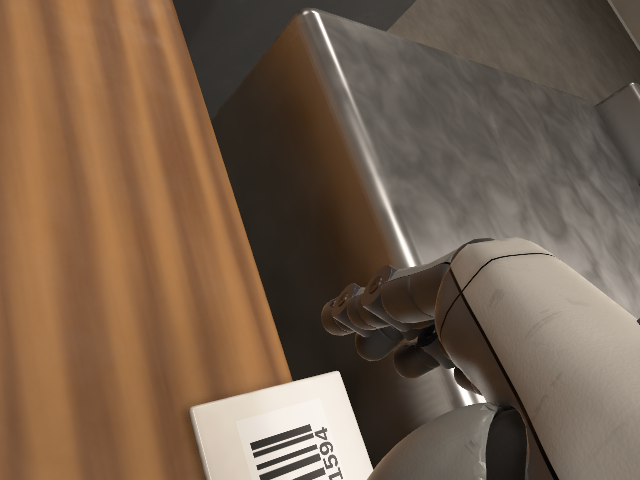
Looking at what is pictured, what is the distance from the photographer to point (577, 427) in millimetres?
80

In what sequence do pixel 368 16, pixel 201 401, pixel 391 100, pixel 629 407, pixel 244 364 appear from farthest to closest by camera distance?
1. pixel 368 16
2. pixel 391 100
3. pixel 244 364
4. pixel 201 401
5. pixel 629 407

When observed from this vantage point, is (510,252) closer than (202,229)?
Yes

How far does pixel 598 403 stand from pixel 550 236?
25.17 inches

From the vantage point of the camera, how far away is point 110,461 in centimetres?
34.3

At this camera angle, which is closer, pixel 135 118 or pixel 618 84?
pixel 135 118

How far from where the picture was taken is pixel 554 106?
90.0 cm

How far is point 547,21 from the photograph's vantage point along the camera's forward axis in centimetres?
450.0

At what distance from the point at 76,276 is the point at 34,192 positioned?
6.6 cm

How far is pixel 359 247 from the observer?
1.730ft

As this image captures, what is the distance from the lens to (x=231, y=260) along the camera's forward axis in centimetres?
46.9

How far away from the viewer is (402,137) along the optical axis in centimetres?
57.4

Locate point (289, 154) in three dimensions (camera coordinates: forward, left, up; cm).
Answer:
(59.7, 3.1, 8.8)

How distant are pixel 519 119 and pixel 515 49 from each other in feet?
10.71

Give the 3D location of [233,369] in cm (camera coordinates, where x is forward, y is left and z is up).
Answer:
(42.3, 6.3, -9.5)

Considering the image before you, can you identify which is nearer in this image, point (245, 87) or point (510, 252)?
point (510, 252)

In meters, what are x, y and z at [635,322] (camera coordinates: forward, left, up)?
(0.103, -0.056, -0.015)

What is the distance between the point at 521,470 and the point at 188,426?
0.33 metres

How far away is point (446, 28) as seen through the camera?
3.16 meters

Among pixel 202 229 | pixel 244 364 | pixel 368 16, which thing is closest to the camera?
pixel 244 364

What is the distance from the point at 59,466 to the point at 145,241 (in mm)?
163

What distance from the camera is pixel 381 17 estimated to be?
4.802 feet

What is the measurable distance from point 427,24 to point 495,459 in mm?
3204
